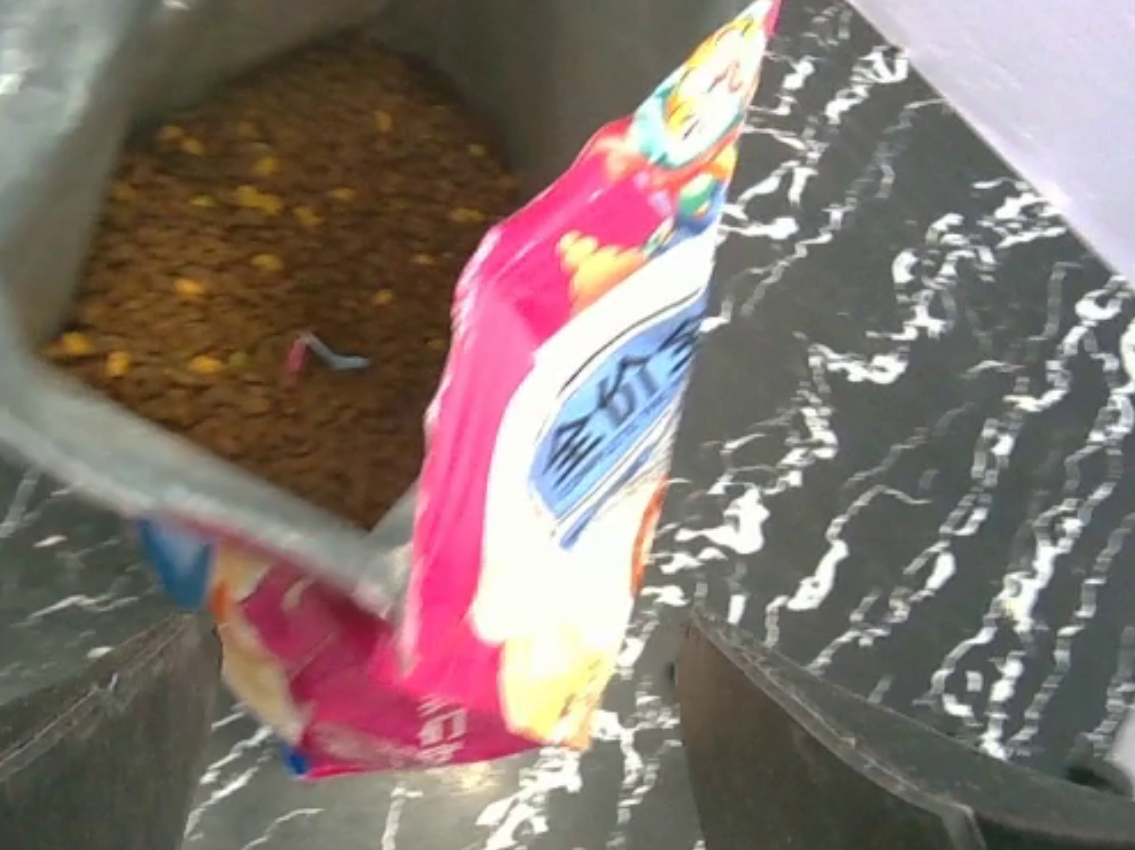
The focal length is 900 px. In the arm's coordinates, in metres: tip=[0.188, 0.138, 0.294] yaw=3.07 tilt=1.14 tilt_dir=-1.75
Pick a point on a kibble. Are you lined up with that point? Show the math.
Kibble: at (320, 203)
Where the gripper would land if lowered vertically: (303, 710)
Gap right in the image ≈ -0.012 m
Gap up in the image ≈ 0.182 m
Image right, in the arm's axes = (cos(yaw), sin(yaw)) = (cos(3.07), sin(3.07)) = (-0.997, 0.072)
Image up, in the arm's axes = (-sin(yaw), cos(yaw)) = (-0.072, -0.997)
Move = gap right × image right + gap up × image up = -0.012 × (-0.997, 0.072) + 0.182 × (-0.072, -0.997) = (-0.001, -0.182) m
Target = tip + move = (0.188, 0.138) + (-0.001, -0.182) = (0.187, -0.044) m
Distance to move = √((-0.001)² + (-0.182)²) = 0.182 m
Lined up (within 0.02 m)? 0.182 ≥ 0.02, so no
